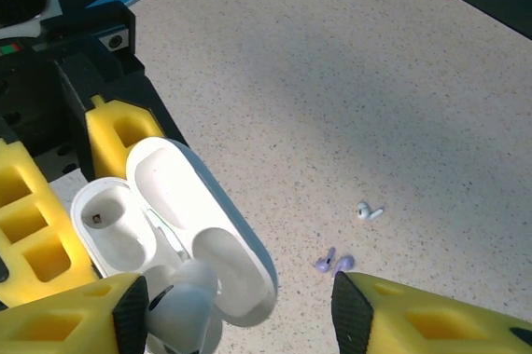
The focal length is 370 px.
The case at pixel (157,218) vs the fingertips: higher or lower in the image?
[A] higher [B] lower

A

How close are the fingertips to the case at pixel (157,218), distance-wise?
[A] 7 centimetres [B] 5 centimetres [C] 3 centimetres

C

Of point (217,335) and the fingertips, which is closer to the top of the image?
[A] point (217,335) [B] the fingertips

B

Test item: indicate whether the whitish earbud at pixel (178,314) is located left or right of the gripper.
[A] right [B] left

B

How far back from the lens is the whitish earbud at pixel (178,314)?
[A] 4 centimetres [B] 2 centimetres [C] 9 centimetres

C

